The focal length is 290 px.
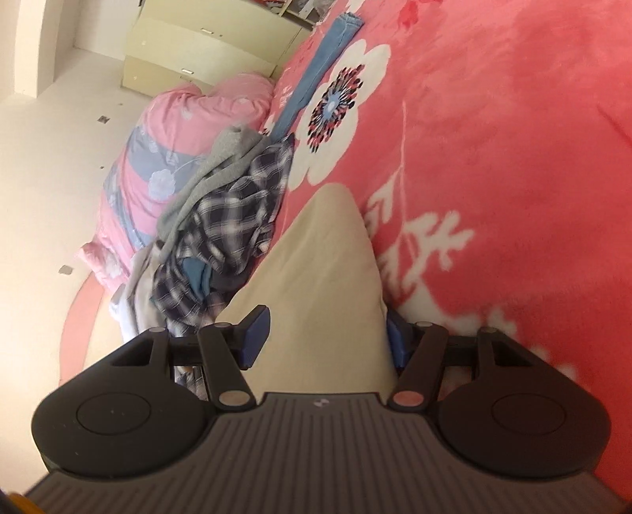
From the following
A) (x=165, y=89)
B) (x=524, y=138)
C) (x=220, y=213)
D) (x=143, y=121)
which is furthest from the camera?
(x=165, y=89)

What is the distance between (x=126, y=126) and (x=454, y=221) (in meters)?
2.416

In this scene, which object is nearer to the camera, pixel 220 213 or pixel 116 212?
pixel 220 213

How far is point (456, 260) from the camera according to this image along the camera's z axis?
124 mm

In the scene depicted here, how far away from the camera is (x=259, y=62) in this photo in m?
1.838

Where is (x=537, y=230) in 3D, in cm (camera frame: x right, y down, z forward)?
(8.4, -0.5, 9.2)

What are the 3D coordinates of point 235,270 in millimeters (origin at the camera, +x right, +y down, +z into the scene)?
(-141, 45, 472)

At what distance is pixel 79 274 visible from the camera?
117.1cm

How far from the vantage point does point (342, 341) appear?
0.390 ft

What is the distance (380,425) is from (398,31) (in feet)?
1.208

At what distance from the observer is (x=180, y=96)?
882 millimetres

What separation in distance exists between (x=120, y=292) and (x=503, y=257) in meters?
0.982

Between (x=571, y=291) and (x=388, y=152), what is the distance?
0.549ft

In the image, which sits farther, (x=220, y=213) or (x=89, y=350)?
(x=89, y=350)

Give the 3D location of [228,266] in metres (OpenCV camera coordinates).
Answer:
(-0.154, 0.038, 0.473)

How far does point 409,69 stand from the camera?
22.5 cm

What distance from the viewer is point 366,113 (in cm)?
27.6

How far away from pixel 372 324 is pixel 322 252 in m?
0.061

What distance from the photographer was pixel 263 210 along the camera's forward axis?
46.0 cm

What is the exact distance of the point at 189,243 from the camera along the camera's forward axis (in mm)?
509

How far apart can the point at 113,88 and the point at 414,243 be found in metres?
2.840

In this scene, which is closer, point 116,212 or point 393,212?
point 393,212

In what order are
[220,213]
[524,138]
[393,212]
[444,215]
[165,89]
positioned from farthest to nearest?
[165,89] → [220,213] → [393,212] → [444,215] → [524,138]
